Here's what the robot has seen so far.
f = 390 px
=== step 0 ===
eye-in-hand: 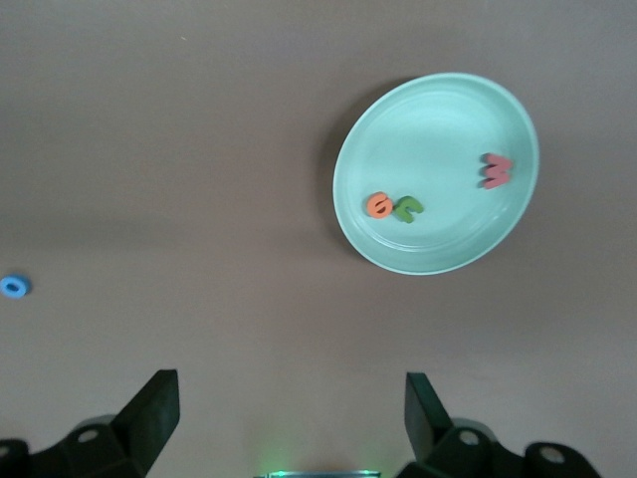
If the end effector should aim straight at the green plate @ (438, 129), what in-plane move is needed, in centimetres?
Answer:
right 12.5 cm / up 14.1 cm
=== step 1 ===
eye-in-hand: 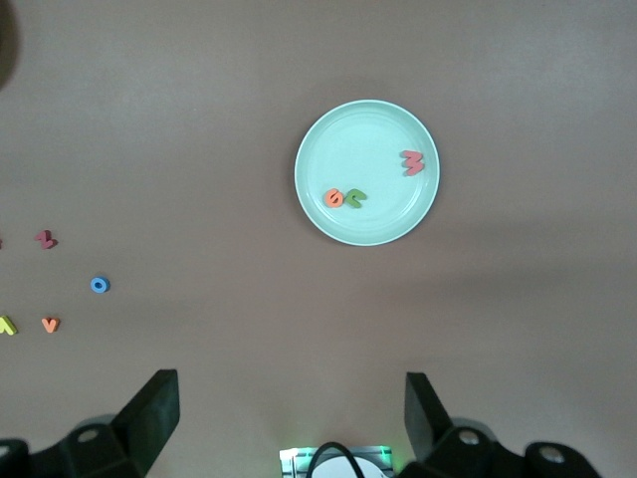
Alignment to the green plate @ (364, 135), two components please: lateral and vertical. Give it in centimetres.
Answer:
right 7.5 cm / up 16.2 cm
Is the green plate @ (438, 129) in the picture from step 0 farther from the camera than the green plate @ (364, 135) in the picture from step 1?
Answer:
no
